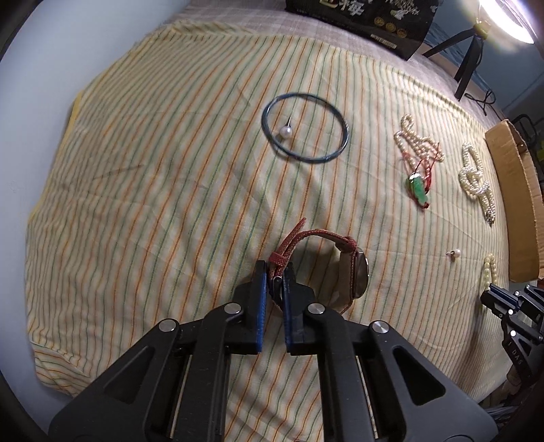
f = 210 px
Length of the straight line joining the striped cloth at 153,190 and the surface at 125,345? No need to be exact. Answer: 121 millimeters.
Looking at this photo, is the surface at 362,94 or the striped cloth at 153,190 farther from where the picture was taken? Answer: The surface at 362,94.
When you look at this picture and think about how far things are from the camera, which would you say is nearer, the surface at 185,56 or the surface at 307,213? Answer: The surface at 307,213.
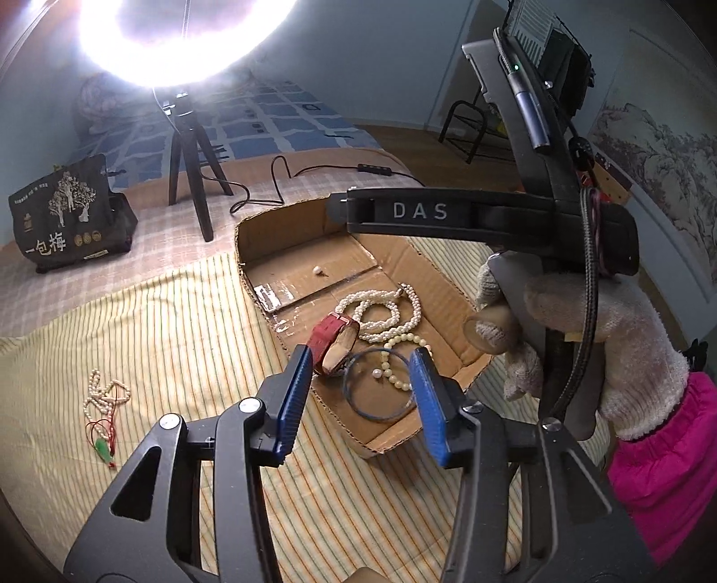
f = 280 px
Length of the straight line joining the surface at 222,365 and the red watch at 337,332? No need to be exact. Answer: 123 millimeters.
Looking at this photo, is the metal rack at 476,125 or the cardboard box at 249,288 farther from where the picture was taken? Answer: The metal rack.
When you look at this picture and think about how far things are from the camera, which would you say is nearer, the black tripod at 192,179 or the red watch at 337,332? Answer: The red watch.
